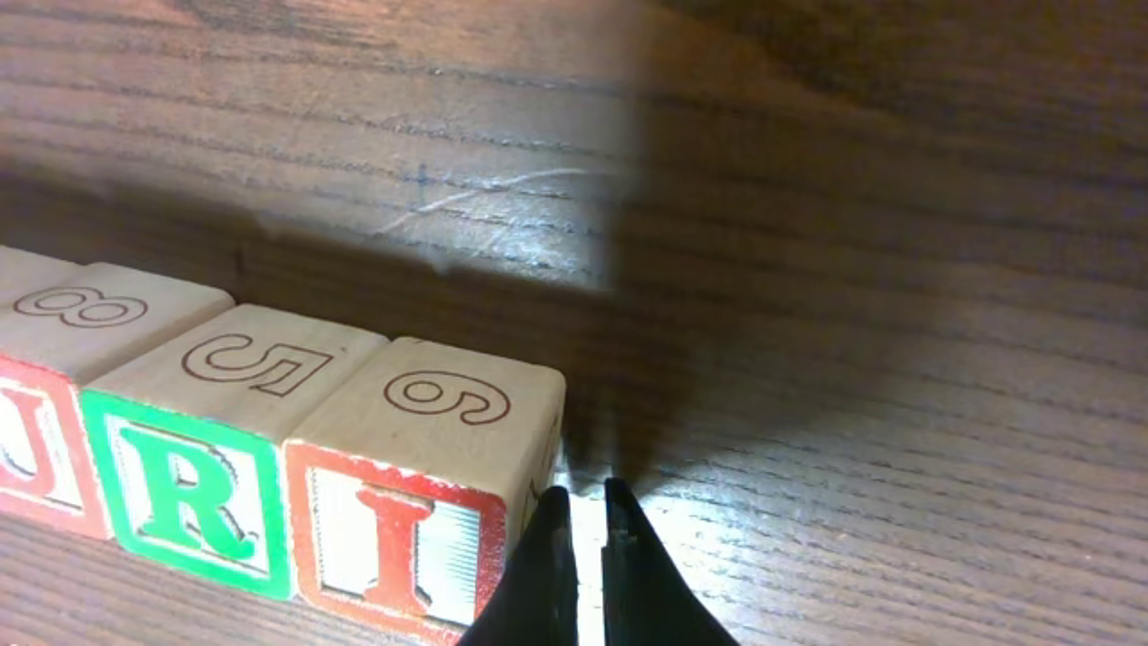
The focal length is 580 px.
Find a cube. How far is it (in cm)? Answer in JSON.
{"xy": [192, 413], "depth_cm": 7.4}
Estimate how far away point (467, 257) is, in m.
0.09
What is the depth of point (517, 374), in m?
0.09
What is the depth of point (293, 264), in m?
0.10
